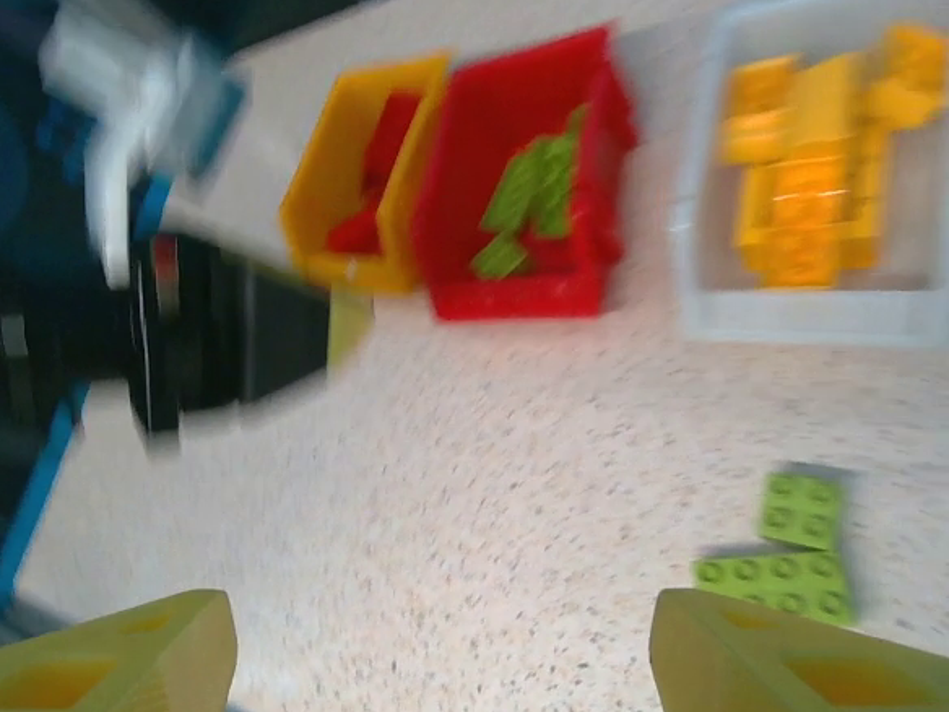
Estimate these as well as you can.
<question>Camera's-eye view: which sideways move, right or left, would carry the gripper clear of the green lego at column 803, row 506?</question>
<answer>Left</answer>
<question>The white bin at column 896, row 303 should sit in the middle of the final image. Trimming is not allowed, only adding canvas: which side, right or left?</question>
<answer>Right</answer>
